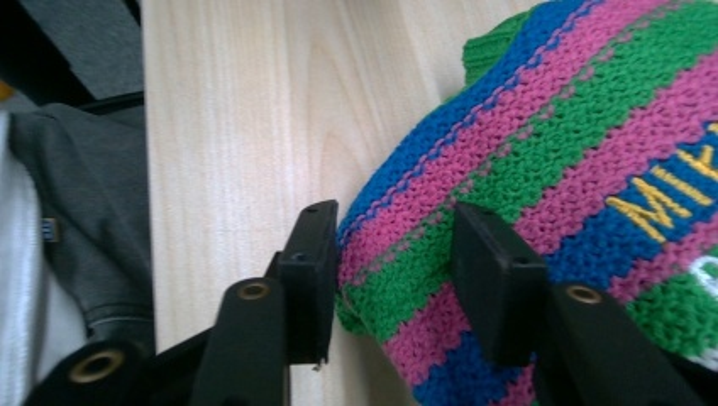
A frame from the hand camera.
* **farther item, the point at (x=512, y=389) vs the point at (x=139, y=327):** The point at (x=139, y=327)
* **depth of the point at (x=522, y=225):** 9.8 centimeters
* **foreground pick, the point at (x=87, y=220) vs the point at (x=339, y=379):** The point at (x=339, y=379)
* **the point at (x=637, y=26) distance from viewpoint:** 10.0 centimeters
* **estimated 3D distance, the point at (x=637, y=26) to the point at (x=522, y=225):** 6.3 centimeters
